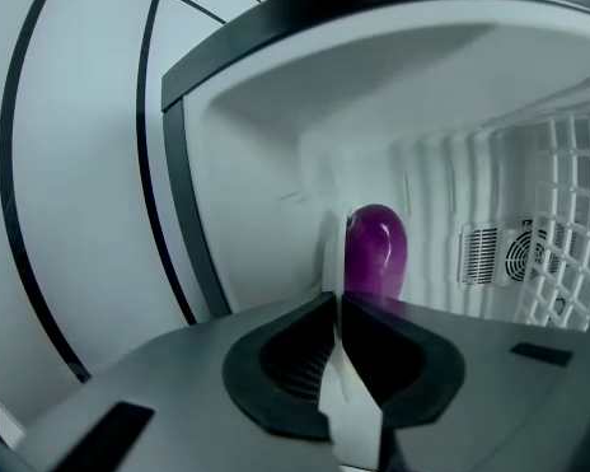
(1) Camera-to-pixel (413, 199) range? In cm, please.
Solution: 22.5 cm
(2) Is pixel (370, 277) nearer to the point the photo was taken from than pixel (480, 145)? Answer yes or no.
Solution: yes
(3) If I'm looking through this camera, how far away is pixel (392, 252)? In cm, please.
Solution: 11.4 cm
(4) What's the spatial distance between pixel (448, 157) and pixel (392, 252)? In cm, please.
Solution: 18.3 cm
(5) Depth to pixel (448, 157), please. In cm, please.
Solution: 18.1 cm
